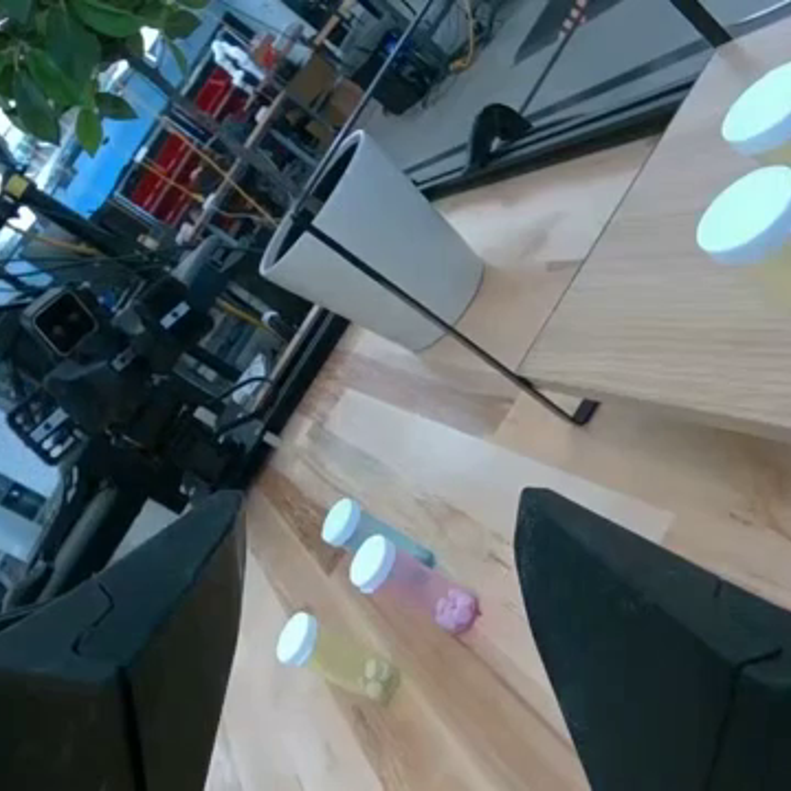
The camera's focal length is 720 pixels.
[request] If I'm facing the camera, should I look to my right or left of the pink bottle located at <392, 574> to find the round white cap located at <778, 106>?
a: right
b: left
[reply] b
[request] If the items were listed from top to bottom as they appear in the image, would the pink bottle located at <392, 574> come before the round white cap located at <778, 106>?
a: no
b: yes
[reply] a
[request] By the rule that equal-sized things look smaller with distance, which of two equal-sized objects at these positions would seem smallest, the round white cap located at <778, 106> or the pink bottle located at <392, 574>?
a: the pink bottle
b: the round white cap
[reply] a
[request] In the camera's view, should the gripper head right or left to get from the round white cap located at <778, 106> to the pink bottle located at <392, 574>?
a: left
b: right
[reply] a
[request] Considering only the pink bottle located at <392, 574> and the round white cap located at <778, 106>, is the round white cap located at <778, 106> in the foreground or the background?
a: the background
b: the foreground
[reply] b
